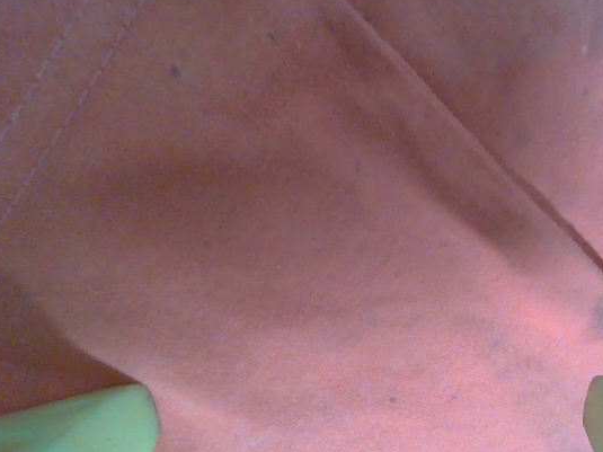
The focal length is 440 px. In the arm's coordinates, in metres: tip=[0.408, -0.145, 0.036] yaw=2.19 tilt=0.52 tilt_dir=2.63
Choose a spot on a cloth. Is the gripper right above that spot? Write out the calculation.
Cloth: pixel (333, 227)
Going straight down, the gripper lands at: (329, 358)
Gap right in the image: about 0.002 m
Gap up in the image: about 0.033 m
Image right, in the arm's axes = (cos(yaw), sin(yaw)) = (cos(2.19), sin(2.19)) = (-0.580, 0.814)
Image up, in the arm's axes = (-sin(yaw), cos(yaw)) = (-0.814, -0.580)
Move = gap right * image right + gap up * image up = 0.002 * (-0.580, 0.814) + 0.033 * (-0.814, -0.580) = (-0.028, -0.018) m
Goal = tip + move = (0.408, -0.145) + (-0.028, -0.018) = (0.380, -0.163) m
Distance to move = sqrt((-0.028)^2 + (-0.018)^2) = 0.033 m
Lined up (within 0.02 m)? 0.033 >= 0.02, so no
